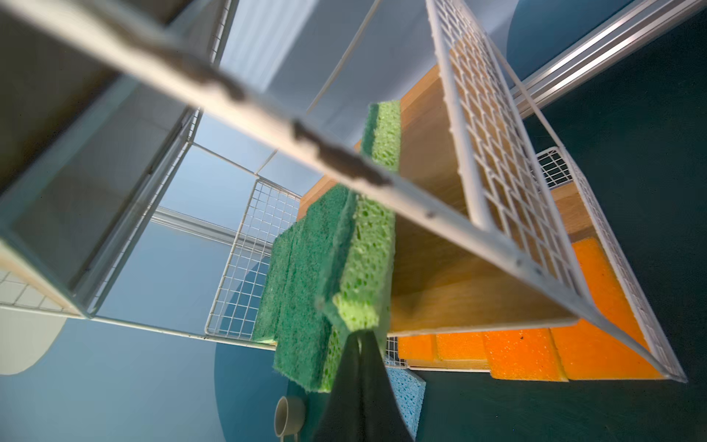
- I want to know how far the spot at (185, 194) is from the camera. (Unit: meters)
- 0.632m
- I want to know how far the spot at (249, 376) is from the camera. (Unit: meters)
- 0.701m
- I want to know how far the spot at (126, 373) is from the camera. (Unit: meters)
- 0.558m
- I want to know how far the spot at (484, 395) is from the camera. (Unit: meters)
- 0.314m
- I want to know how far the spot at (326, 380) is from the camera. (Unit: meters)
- 0.126m
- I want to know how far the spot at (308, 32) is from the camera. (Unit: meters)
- 0.326m
